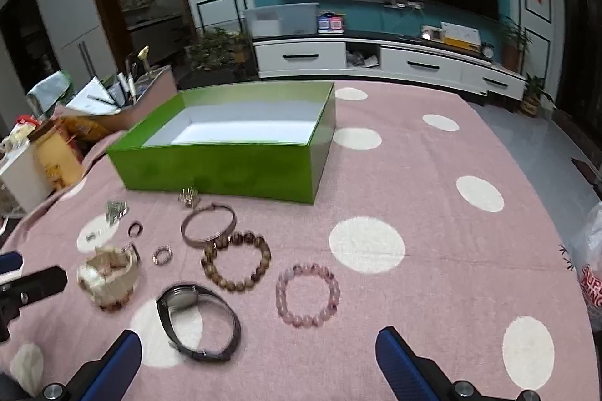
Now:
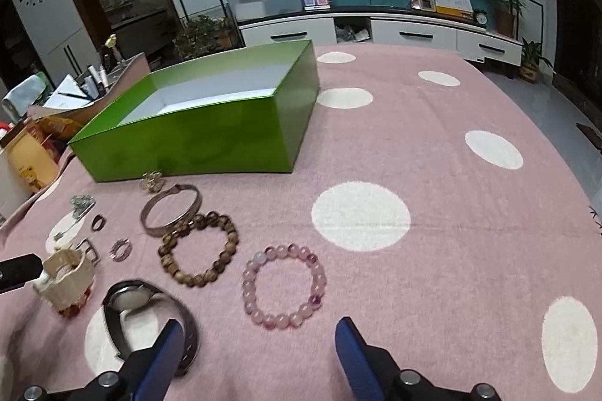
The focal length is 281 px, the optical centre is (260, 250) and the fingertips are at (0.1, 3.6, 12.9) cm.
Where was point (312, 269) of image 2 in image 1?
[329, 284]
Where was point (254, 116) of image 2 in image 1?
[288, 157]
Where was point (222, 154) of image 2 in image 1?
[252, 181]
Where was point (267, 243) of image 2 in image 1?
[294, 262]
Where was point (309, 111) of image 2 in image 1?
[327, 149]
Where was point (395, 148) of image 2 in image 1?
[397, 190]
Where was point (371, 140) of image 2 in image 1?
[378, 181]
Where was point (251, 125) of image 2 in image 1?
[284, 164]
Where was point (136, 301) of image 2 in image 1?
[184, 301]
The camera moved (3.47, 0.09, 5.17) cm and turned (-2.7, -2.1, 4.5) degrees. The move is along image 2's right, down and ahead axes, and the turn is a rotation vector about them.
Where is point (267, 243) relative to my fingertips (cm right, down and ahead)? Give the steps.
Same point in image 1: (294, 262)
Lens distortion: small
Without the rotation = (294, 262) rotated by (2.7, 2.1, -4.5) degrees = (305, 246)
Shift in x = 305 − 267 = 38 px
Pixels from centre = 305 − 260 = 45 px
Depth = (focal length × move right − pixels from centre × move ahead) / shift = (281 × 3.47 − 45 × 5.17) / 38 = (975.07 − 232.65) / 38 = 742.42 / 38 = 19.5 cm
Right of the camera = (x − centre x) × depth / focal length = (267 − 260) × 19.5 / 281 = 0.5 cm
Down from the camera = (y − centre y) × depth / focal length = (243 − 250) × 19.5 / 281 = -0.5 cm
From the fingertips = (right, down, depth) − fingertips = (0.5, -0.5, 19.5) − (0.1, 3.6, 12.9) = (0.4, -4.1, 6.6) cm
Between the fingers? no
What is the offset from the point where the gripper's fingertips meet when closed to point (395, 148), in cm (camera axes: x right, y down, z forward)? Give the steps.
Same point in image 1: (397, 190)
Lens distortion: too large to triangulate
Estimated depth ≈ 22.8 cm
Right of the camera ≈ 12.7 cm
Down from the camera ≈ -9.5 cm
From the fingertips = (right, down, depth) − fingertips = (12.7, -9.5, 22.8) − (0.1, 3.6, 12.9) = (12.6, -13.1, 9.9) cm
Between the fingers? no
